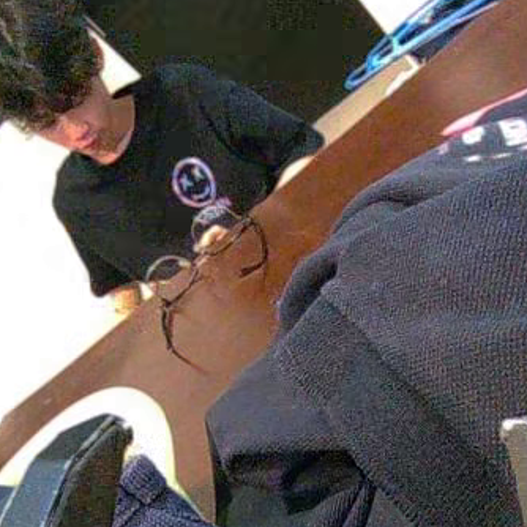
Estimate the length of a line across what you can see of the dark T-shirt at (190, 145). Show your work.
Actual span ≈ 39.2 cm
Endpoints: (72, 239), (255, 94)
Apparent span = sqrt((255 - 72)^2 + (239 - 94)^2) = 233 px
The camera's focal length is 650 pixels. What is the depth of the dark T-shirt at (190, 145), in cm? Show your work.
Distance from the camera = focal length * actual span / apparent span = 650 * 39.2 / 233 = 109.4 cm
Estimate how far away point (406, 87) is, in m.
0.530
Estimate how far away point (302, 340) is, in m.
0.177
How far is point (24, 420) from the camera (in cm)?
86.3
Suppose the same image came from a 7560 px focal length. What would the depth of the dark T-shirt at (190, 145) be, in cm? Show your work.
Distance from the camera = focal length * actual span / apparent span = 7560 * 39.2 / 233 = 1271.9 cm
